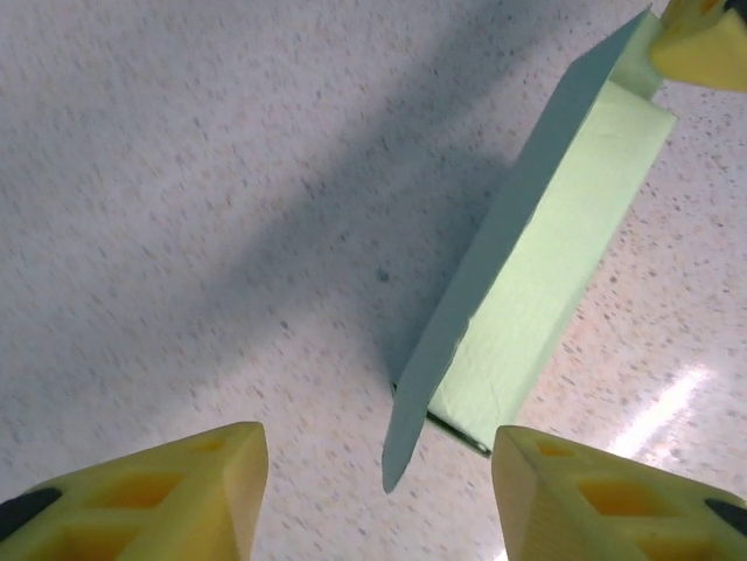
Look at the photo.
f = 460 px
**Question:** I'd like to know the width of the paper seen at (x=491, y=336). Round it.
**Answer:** 4 centimetres

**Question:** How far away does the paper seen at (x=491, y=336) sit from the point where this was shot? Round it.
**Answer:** 15 centimetres

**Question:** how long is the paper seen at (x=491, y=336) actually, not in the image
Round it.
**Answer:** 15 centimetres

